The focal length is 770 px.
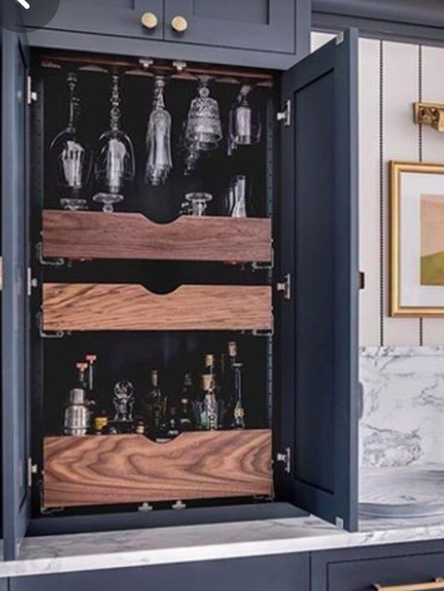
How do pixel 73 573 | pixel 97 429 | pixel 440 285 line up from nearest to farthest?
pixel 73 573, pixel 97 429, pixel 440 285

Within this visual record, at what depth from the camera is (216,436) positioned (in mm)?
2051

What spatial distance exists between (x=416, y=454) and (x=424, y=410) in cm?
15

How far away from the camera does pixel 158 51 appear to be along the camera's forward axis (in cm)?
199

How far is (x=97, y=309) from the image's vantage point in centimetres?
198

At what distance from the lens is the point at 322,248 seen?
6.43 ft

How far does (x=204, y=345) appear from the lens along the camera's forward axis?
2200 mm

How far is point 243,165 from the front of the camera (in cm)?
223

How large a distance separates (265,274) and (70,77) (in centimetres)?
77

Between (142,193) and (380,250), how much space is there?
887 mm

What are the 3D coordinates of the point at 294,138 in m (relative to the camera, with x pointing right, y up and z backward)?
(0.20, 0.43, -2.09)

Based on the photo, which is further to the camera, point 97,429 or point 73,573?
point 97,429

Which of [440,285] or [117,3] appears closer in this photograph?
[117,3]

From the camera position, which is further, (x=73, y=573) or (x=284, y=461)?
(x=284, y=461)

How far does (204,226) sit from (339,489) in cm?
76

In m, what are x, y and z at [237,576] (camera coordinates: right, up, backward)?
(0.04, -0.67, -1.83)

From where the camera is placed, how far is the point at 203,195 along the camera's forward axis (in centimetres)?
220

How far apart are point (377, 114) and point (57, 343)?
1341 millimetres

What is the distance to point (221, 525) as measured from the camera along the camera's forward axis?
1.98 meters

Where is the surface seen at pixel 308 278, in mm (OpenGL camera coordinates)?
(229, 45, -2033)

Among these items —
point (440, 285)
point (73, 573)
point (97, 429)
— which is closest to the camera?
point (73, 573)

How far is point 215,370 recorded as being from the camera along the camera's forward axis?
7.20 ft

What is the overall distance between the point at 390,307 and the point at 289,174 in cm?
73
